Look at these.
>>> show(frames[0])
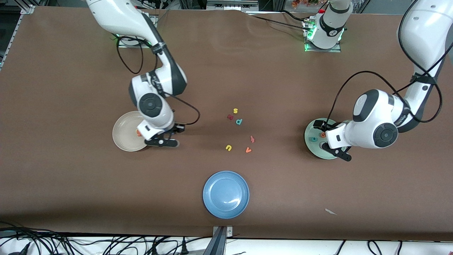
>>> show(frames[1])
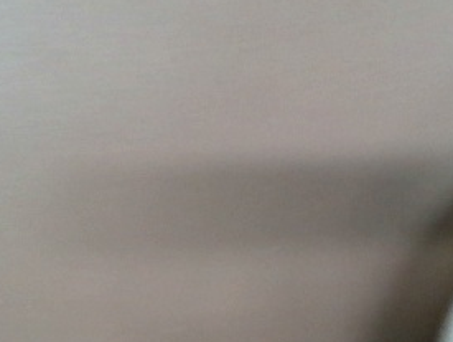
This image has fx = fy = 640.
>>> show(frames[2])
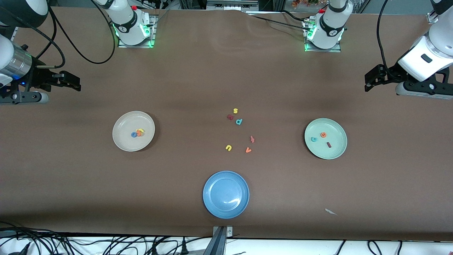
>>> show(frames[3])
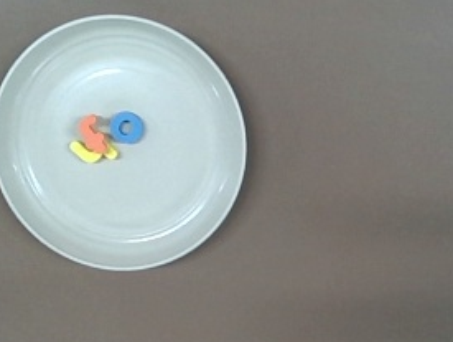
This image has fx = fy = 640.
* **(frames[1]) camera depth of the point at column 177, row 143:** 8.5in
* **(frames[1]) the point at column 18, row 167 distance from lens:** 8.4in
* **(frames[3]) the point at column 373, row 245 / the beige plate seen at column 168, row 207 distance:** 6.9in
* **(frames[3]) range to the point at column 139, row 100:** 20.2in
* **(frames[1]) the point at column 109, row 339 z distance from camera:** 8.8in
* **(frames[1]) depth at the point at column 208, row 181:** 8.6in
